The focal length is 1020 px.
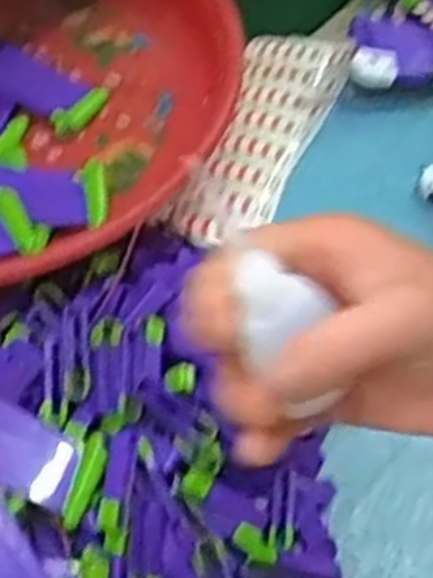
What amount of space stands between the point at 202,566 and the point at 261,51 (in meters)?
0.379

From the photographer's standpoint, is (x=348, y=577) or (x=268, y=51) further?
(x=268, y=51)

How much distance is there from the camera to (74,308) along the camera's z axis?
1.658ft

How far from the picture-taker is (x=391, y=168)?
65.4 cm

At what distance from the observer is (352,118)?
0.663 meters

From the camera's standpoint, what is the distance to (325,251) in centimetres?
35.4

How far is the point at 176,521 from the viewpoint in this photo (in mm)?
473

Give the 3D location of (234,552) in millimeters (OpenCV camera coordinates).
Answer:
(8, 126, 493)

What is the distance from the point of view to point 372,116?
0.665m

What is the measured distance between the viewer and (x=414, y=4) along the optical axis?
698 mm

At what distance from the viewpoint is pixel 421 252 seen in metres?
0.356

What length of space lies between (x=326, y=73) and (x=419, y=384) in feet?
1.310

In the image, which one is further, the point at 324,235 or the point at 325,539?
the point at 325,539

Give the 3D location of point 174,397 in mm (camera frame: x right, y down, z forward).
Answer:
(-21, 53, 502)

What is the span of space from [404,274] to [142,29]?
1.135 ft

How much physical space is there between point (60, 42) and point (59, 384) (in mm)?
250

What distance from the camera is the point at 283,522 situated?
50.1 cm

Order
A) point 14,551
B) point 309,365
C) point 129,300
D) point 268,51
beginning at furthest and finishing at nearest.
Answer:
point 268,51 > point 129,300 > point 14,551 > point 309,365

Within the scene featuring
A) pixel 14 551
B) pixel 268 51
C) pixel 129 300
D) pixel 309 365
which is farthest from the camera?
pixel 268 51

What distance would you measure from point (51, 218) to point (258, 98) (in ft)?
0.672

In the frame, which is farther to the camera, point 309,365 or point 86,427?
point 86,427

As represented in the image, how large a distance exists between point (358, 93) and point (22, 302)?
0.273 metres

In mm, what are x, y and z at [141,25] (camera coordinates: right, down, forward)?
(-47, -166, 638)
